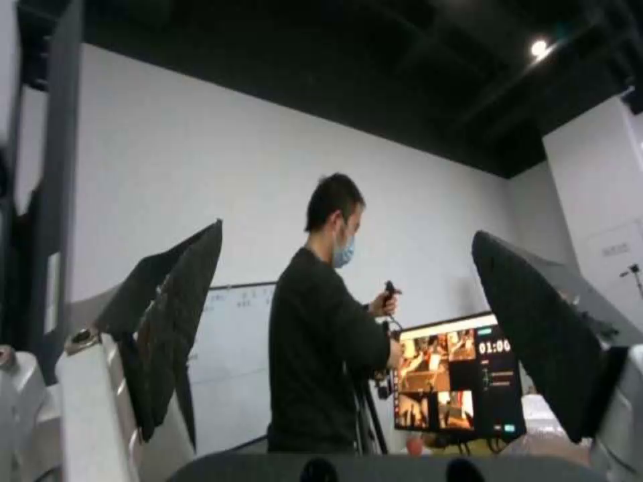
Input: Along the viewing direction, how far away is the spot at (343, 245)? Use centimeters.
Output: 136.2 cm
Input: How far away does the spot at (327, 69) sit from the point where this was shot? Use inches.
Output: 164.1 in
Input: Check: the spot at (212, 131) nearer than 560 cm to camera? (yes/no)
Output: Yes
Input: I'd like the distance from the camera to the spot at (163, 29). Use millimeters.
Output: 3040 mm
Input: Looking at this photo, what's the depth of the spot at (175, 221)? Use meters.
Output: 2.669 m
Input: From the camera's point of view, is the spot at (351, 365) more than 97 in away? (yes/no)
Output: No
